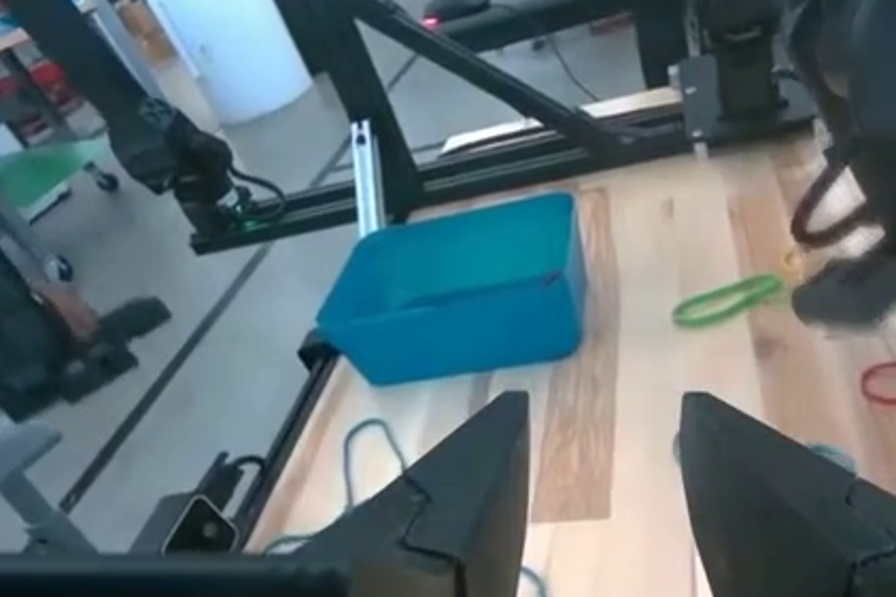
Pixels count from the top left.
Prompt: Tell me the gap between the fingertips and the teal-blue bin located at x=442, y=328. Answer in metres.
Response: 0.366 m, roughly.

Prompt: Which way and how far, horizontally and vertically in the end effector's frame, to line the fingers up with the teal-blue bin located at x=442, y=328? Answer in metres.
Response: Go 0.080 m left and 0.128 m down.

